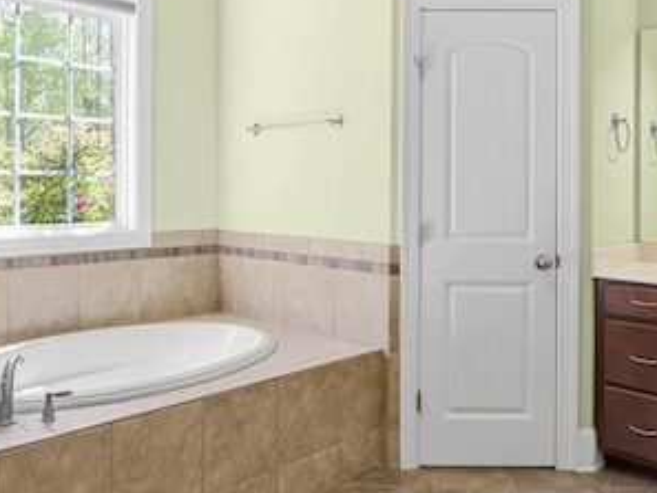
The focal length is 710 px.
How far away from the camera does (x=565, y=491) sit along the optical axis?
289cm

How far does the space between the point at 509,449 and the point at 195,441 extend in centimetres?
142

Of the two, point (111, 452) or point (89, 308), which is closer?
point (111, 452)

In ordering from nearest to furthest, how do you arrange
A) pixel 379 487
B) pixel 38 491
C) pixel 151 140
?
pixel 38 491
pixel 379 487
pixel 151 140

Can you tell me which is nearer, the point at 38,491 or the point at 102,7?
the point at 38,491

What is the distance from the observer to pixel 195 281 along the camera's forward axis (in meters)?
3.67

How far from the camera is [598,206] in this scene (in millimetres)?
3069

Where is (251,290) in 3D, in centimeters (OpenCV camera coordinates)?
(-40, 22, 359)

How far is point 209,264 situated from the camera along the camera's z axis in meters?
3.73

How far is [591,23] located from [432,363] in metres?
1.57

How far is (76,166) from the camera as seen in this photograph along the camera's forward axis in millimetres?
3280

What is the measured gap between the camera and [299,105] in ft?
10.8

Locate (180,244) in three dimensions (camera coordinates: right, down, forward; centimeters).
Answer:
(-77, -2, 360)

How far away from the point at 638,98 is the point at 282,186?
1715mm

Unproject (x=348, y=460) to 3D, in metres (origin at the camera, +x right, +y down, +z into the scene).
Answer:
(0.07, 0.85, 2.93)

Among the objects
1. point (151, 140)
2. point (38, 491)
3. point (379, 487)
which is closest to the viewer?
point (38, 491)

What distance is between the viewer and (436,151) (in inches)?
117

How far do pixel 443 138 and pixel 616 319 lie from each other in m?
1.02

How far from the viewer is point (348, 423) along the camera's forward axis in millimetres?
2921

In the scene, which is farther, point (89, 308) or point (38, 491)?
point (89, 308)

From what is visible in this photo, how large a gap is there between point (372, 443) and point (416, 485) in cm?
24

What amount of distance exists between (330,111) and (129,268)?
123 centimetres

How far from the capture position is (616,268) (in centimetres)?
309
